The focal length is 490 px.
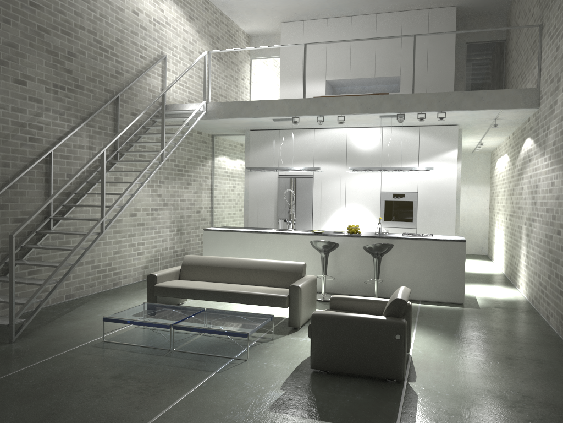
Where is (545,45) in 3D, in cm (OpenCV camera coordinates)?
(383, -240, 707)

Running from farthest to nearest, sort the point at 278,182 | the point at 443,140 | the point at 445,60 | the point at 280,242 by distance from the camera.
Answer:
the point at 445,60 > the point at 278,182 > the point at 443,140 > the point at 280,242

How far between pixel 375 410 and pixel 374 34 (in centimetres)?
998

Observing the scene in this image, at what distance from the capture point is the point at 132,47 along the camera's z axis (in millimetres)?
8387

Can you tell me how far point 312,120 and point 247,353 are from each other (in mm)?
5248

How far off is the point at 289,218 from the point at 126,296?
385 cm

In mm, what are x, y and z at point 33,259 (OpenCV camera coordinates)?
(-3287, 630, 6457)

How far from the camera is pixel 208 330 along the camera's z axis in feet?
15.7

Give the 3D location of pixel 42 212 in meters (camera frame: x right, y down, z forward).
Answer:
(-3.23, 0.02, 6.58)

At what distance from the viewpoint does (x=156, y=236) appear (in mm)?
9266

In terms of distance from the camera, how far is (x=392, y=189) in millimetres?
9536

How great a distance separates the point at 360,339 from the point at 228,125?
661 centimetres

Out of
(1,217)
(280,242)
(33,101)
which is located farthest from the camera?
(280,242)

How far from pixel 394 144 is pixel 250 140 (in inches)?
119

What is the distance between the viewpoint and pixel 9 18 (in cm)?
600

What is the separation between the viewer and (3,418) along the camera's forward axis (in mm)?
3380

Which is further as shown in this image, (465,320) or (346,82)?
(346,82)

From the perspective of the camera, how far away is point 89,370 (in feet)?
14.2

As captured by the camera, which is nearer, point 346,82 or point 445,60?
point 445,60

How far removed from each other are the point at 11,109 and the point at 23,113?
0.19 metres

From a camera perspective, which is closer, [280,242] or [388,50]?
[280,242]

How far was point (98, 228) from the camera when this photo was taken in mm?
7674

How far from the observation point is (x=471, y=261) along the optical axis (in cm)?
1278
